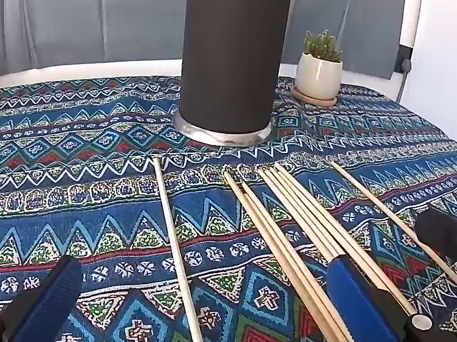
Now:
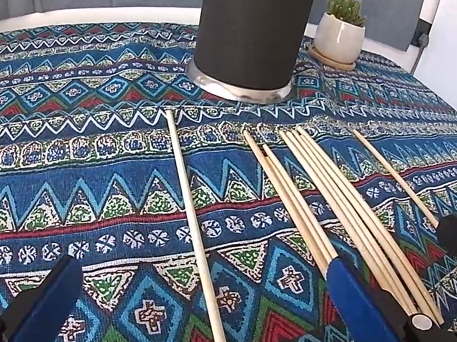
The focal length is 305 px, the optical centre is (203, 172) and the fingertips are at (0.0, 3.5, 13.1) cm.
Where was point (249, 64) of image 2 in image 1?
[228, 111]
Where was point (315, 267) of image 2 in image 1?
[291, 287]
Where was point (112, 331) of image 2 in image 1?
out of view
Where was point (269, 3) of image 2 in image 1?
[239, 53]
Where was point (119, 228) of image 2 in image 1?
[111, 261]
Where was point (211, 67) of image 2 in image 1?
[194, 116]
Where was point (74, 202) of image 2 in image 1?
[72, 240]
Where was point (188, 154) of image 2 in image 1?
[173, 196]
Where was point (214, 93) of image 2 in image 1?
[198, 140]
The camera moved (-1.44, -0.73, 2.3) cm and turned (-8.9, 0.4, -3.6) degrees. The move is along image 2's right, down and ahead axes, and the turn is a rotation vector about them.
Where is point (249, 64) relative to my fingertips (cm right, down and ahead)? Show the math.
In image 1: (228, 111)
Lens distortion: too large to triangulate
Estimated depth ≈ 26.4 cm
Right of the camera ≈ 4.2 cm
Down from the camera ≈ -9.9 cm
Offset = (right, down, depth) - fingertips = (4.2, -9.9, 26.4) - (0.0, 3.5, 13.1) = (4.2, -13.4, 13.3) cm
If I closed now, would that point be between the fingertips? no
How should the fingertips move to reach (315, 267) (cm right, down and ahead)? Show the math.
In image 1: (291, 287)
Lens distortion: too large to triangulate
Estimated depth ≈ 15.6 cm
Right of the camera ≈ 6.3 cm
Down from the camera ≈ 5.3 cm
Offset = (right, down, depth) - fingertips = (6.3, 5.3, 15.6) - (0.0, 3.5, 13.1) = (6.3, 1.8, 2.5) cm
If I closed now, would that point be between the fingertips? no
